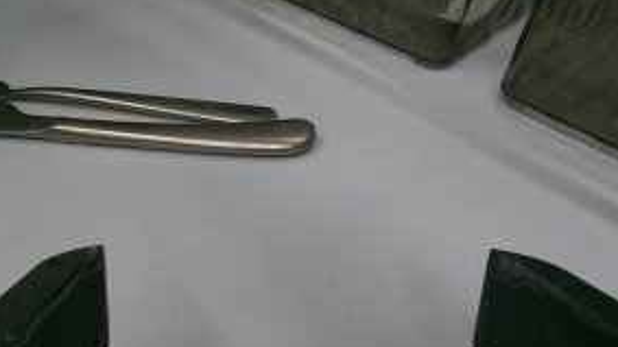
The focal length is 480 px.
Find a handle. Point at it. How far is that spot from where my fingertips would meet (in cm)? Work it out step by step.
Where the fingertips would meet: pixel (281, 263), depth ≈ 11.2 cm
Handle: pixel (258, 138), depth ≈ 18.3 cm
Forward = object depth − fingertip depth = 18.3 − 11.2 = 7.1 cm
Right of the fingertips ≈ -0.3 cm
Down from the fingertips ≈ -4.4 cm
Straight-line distance = √(forward² + right² + down²) = √(7.1² + (-0.3)² + (-4.4)²) = 8.4 cm
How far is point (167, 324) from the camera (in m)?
0.140
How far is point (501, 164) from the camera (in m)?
0.171
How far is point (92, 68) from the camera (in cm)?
23.5
